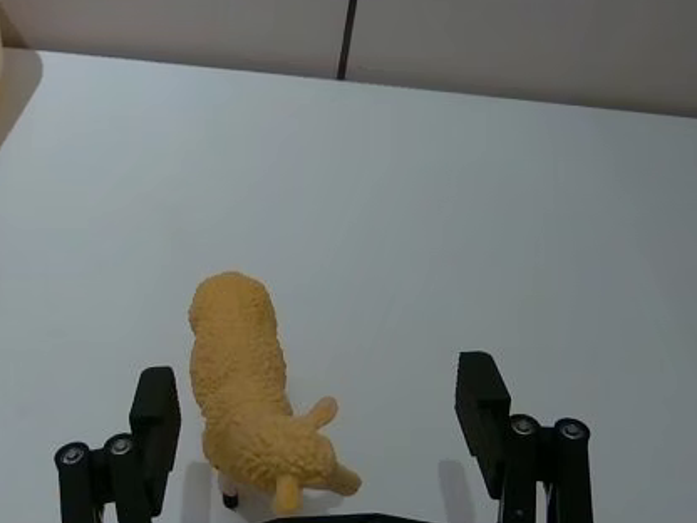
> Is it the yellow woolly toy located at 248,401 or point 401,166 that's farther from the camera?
point 401,166
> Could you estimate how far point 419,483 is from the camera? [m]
0.222 m
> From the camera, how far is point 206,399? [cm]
17.7 cm
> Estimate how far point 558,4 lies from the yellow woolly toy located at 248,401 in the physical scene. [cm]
28.4 cm
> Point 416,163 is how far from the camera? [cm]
33.4 cm
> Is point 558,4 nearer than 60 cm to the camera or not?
yes
